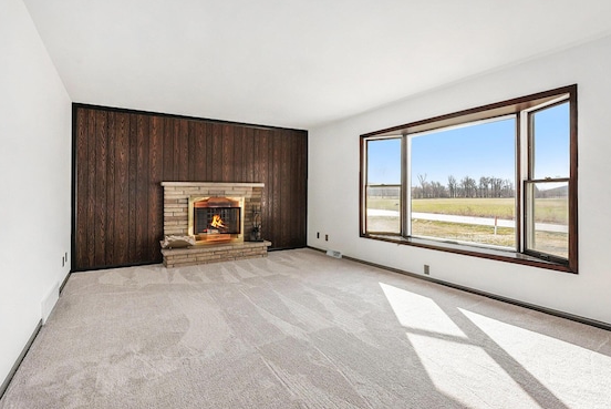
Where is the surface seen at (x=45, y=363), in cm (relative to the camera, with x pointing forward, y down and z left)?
(212, 111, 182)

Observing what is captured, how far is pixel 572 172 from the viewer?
10.1 feet

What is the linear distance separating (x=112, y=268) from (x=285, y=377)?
3.95 metres

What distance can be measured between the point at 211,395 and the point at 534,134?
13.6 feet

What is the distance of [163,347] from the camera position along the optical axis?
7.85ft

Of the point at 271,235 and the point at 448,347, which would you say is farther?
the point at 271,235

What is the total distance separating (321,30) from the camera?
102 inches

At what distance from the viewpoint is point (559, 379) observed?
215cm

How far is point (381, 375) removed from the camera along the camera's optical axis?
212 centimetres

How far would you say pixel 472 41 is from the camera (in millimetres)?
2836

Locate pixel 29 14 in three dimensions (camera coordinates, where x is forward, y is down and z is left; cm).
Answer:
(220, -142, 208)

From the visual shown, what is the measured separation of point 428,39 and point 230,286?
136 inches

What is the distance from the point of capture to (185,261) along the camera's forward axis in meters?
5.03

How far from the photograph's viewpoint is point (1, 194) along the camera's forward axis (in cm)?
178

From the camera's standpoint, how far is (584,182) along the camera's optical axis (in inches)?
119

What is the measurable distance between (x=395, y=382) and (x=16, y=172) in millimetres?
2875

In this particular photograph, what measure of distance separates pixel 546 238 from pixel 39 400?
4.55 metres

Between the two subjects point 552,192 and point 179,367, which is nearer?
point 179,367

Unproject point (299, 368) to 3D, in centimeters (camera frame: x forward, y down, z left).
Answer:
(216, 111, 5)

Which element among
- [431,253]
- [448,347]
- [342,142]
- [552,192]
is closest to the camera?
[448,347]

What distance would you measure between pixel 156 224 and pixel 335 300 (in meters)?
3.36

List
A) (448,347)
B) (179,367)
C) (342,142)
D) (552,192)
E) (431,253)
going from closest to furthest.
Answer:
(179,367)
(448,347)
(552,192)
(431,253)
(342,142)

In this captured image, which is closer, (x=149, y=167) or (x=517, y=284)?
(x=517, y=284)
